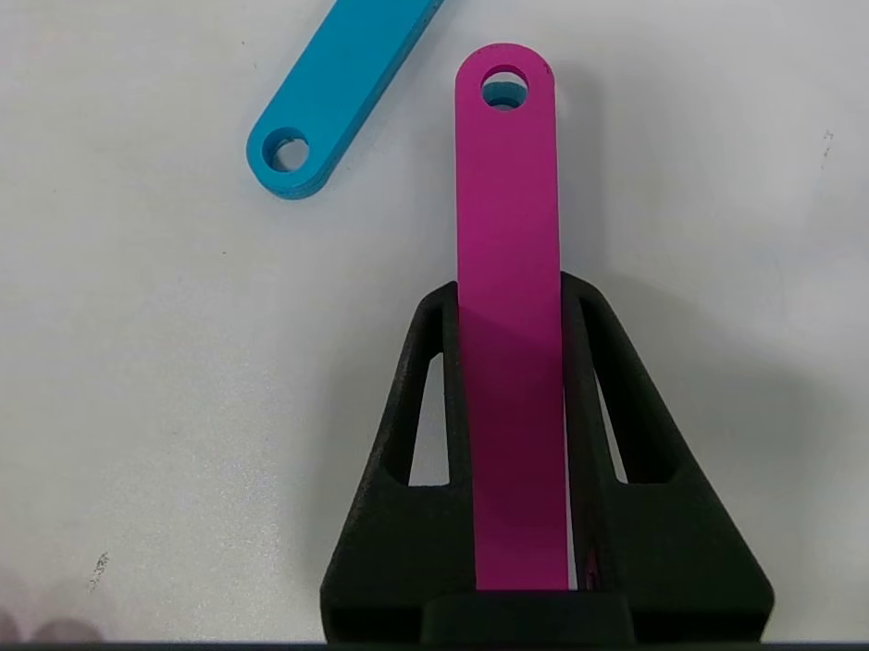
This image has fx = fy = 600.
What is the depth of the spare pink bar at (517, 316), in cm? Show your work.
True size: about 2.0 cm
Edge pixels: (458, 319), (560, 315)
Size in the image = sqrt((560 - 458)^2 + (319 - 315)^2) = 102 px
Distance from the camera = focal length * true size / size in the image = 600 * 2.0 / 102 = 11.8 cm
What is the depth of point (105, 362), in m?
0.134
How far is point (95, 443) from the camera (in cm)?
13.2
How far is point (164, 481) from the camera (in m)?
0.131
